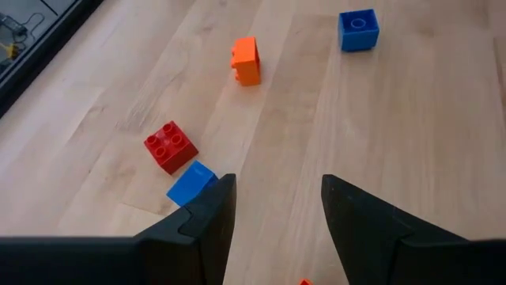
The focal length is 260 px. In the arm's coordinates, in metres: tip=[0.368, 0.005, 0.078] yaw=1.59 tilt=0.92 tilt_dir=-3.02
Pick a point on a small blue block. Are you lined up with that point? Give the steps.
Small blue block: pixel (359, 27)
Where the gripper would land if lowered vertically: (285, 235)
Error right in the image ≈ 0.081 m
Error up in the image ≈ 0.177 m
Image right, in the arm's axes = (cos(yaw), sin(yaw)) = (cos(1.59), sin(1.59)) = (-0.019, 1.000)
Image up, in the arm's axes = (-sin(yaw), cos(yaw)) = (-1.000, -0.019)
Move = error right × image right + error up × image up = 0.081 × (-0.019, 1.000) + 0.177 × (-1.000, -0.019) = (-0.179, 0.078) m
Goal = tip + move = (0.368, 0.005) + (-0.179, 0.078) = (0.189, 0.083) m
Length of the move = √((-0.179)² + 0.078²) = 0.195 m
Lined up (within 0.02 m)? 0.195 ≥ 0.02, so no
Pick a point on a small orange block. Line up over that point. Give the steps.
Small orange block: pixel (245, 62)
Where the gripper would land if lowered vertically: (285, 235)
Error right in the image ≈ -0.025 m
Error up in the image ≈ 0.143 m
Image right, in the arm's axes = (cos(yaw), sin(yaw)) = (cos(1.59), sin(1.59)) = (-0.019, 1.000)
Image up, in the arm's axes = (-sin(yaw), cos(yaw)) = (-1.000, -0.019)
Move = error right × image right + error up × image up = -0.025 × (-0.019, 1.000) + 0.143 × (-1.000, -0.019) = (-0.143, -0.028) m
Goal = tip + move = (0.368, 0.005) + (-0.143, -0.028) = (0.225, -0.023) m
Length of the move = √((-0.143)² + (-0.028)²) = 0.146 m
Already lined up (within 0.02 m)? 0.146 ≥ 0.02, so no
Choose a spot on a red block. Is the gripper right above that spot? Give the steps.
Red block: pixel (171, 147)
Where the gripper would land if lowered vertically: (285, 235)
Error right in the image ≈ -0.089 m
Error up in the image ≈ 0.068 m
Image right, in the arm's axes = (cos(yaw), sin(yaw)) = (cos(1.59), sin(1.59)) = (-0.019, 1.000)
Image up, in the arm's axes = (-sin(yaw), cos(yaw)) = (-1.000, -0.019)
Move = error right × image right + error up × image up = -0.089 × (-0.019, 1.000) + 0.068 × (-1.000, -0.019) = (-0.066, -0.090) m
Goal = tip + move = (0.368, 0.005) + (-0.066, -0.090) = (0.302, -0.085) m
Length of the move = √((-0.066)² + (-0.090)²) = 0.112 m
Lined up (within 0.02 m)? 0.112 ≥ 0.02, so no
